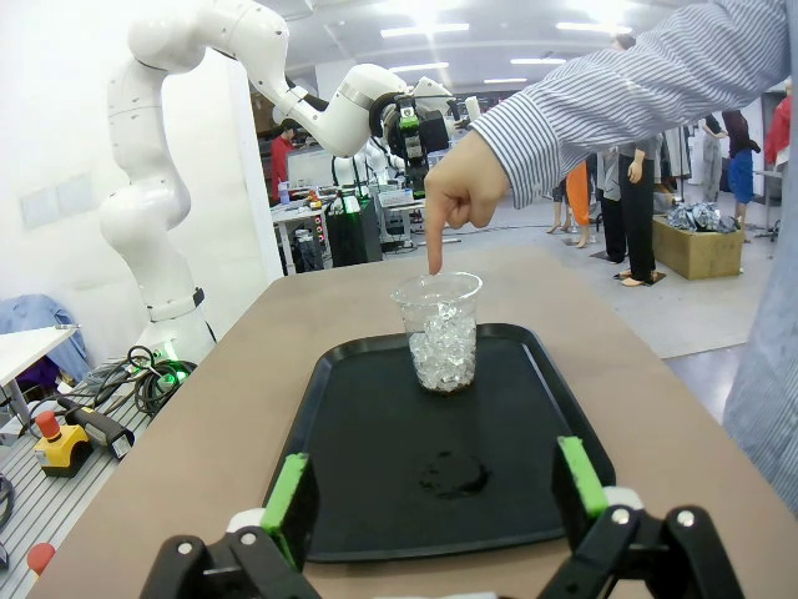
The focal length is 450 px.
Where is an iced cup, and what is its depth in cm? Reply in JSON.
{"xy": [437, 305], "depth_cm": 40.0}
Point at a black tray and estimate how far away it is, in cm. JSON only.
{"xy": [403, 454], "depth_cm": 36.2}
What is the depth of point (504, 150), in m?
0.37
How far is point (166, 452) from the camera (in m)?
0.41
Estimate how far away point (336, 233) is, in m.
3.22
